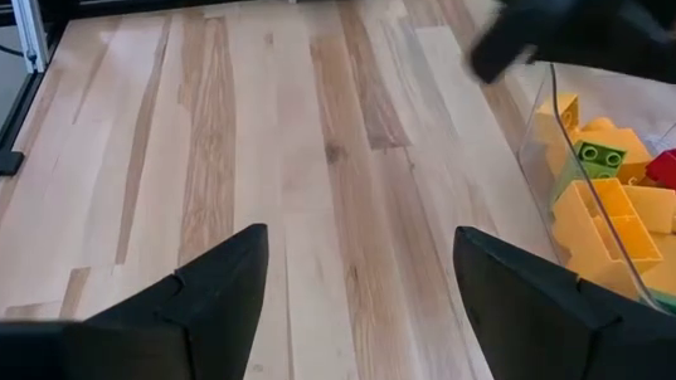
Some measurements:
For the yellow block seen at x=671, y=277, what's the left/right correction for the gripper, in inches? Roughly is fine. About 9 in to the right.
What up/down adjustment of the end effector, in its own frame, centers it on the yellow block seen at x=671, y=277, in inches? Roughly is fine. Go 4 in down.
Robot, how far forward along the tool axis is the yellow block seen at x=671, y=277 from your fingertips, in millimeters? The yellow block seen at x=671, y=277: 134 mm.
